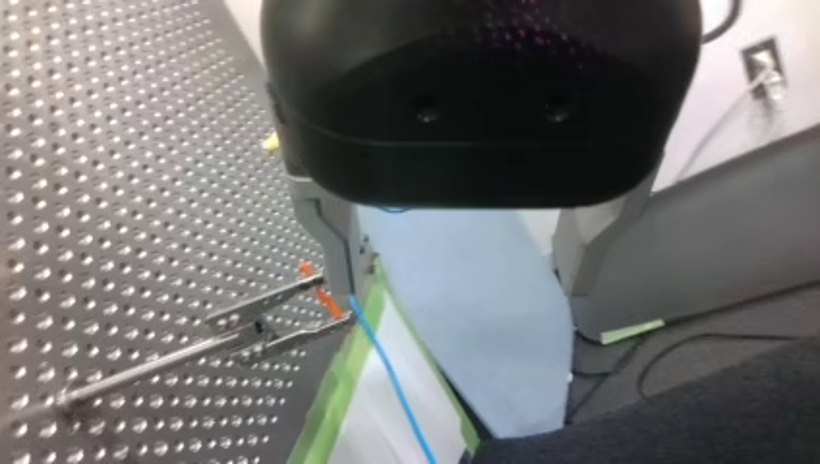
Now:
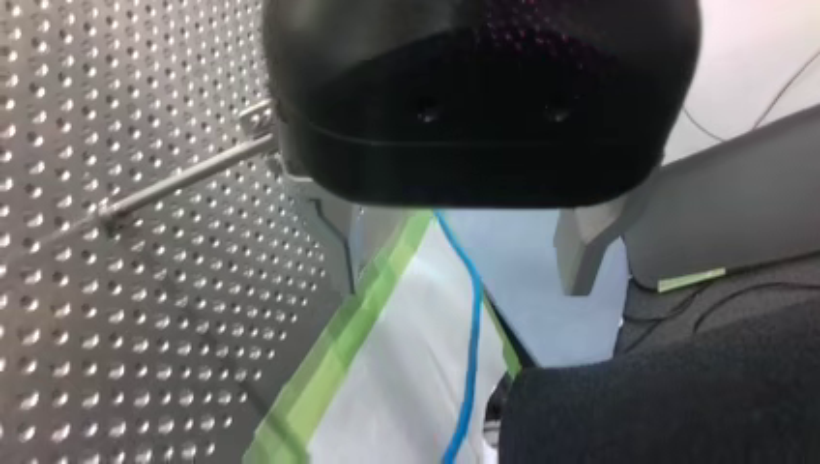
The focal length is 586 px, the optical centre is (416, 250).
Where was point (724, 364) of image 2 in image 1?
[671, 433]
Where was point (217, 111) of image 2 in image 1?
[171, 254]
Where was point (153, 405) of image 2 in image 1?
out of view
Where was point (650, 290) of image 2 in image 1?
[595, 343]
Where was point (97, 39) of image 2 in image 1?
[47, 212]
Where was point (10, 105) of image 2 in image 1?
out of view
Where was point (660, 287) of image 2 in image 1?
[604, 339]
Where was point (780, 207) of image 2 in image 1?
[708, 259]
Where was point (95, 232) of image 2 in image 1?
[54, 427]
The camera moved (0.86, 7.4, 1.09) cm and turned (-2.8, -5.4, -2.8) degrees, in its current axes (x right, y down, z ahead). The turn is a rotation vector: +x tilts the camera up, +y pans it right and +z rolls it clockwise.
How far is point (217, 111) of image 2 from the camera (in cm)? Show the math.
Same point in image 1: (171, 254)
Lens distortion: small
With the camera's turn undone = (171, 254) rotated by (2.8, 5.4, 2.8) degrees = (234, 215)
Disparity in y = 215 − 111 = 104 px
Pixels from centre = 215 − 250 = -35 px
Depth = (focal length × move down − pixels from centre × move ahead) ÷ disparity = (586 × 7.4 − (-35) × 1.09) ÷ 104 = (4336.4 − (-38.15)) ÷ 104 = 4374.55 ÷ 104 = 42.1 cm
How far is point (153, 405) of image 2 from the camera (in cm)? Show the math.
Same point in image 1: out of view, so can't triangulate
Depth ≈ 30.3 cm
